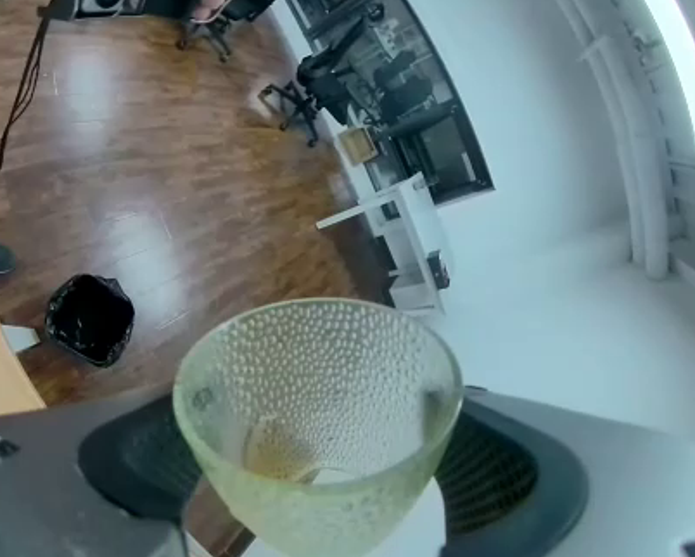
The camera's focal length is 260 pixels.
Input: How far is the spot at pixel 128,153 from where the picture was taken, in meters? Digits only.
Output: 0.891
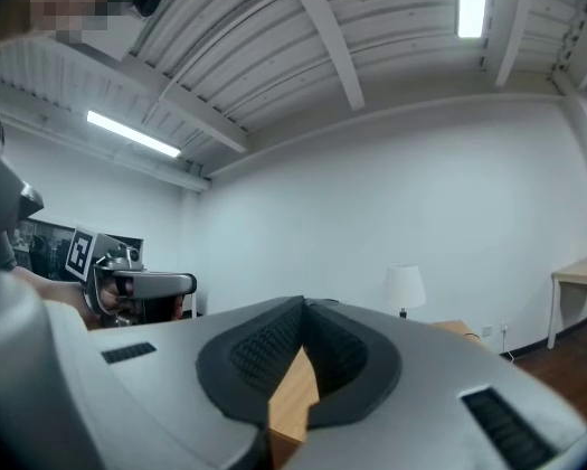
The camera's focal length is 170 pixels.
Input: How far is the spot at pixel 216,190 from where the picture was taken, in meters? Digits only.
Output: 2.674
